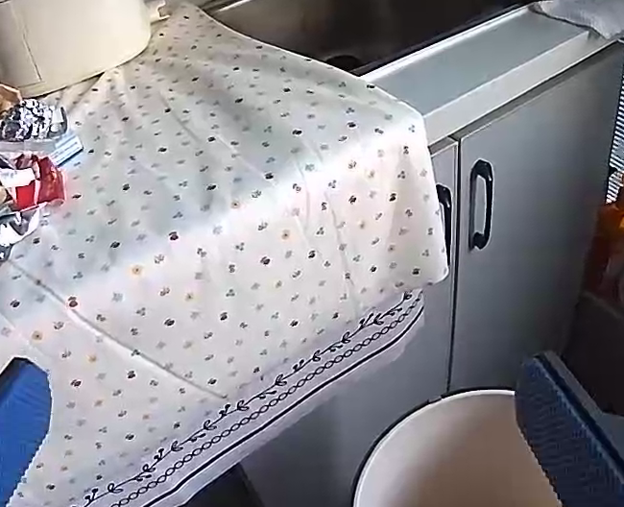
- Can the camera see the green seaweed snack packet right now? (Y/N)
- N.
